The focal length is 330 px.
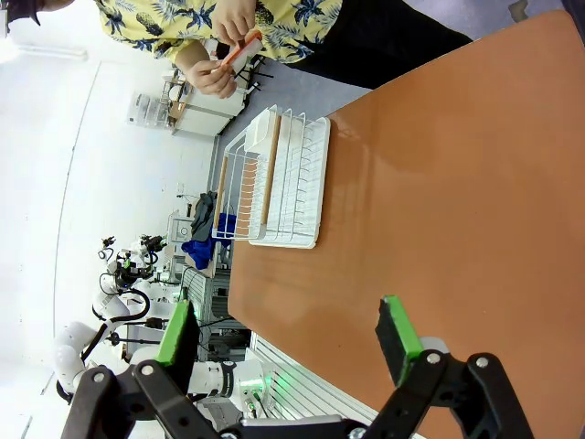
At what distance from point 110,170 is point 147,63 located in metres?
2.009

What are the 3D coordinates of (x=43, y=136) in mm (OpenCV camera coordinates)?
(-4274, -1515, 4383)

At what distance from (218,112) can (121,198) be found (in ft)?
7.366

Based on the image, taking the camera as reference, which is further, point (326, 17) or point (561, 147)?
point (326, 17)

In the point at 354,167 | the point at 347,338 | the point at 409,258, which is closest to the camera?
the point at 409,258

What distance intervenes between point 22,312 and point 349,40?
6067mm

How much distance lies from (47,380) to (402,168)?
5.644 m

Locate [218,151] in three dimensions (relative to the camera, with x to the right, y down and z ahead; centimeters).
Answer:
(-144.1, -141.5, 614.2)

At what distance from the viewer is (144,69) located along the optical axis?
5190 millimetres

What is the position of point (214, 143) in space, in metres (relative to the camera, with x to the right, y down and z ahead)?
(-1.534, -1.596, 6.199)

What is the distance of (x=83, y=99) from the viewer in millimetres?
4738

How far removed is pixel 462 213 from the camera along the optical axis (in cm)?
42.0

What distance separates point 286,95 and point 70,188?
3948 mm

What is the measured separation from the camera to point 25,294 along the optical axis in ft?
13.623

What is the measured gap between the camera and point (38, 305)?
428.3 cm

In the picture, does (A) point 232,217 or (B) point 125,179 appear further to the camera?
(B) point 125,179

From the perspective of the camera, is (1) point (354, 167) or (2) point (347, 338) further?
(1) point (354, 167)

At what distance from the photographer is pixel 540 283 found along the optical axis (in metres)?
0.299

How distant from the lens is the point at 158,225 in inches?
220.80

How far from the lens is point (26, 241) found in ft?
13.865

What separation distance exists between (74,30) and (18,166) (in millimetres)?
2438

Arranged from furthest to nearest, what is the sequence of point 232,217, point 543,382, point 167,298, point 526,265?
1. point 167,298
2. point 232,217
3. point 526,265
4. point 543,382

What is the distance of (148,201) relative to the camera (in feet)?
18.048
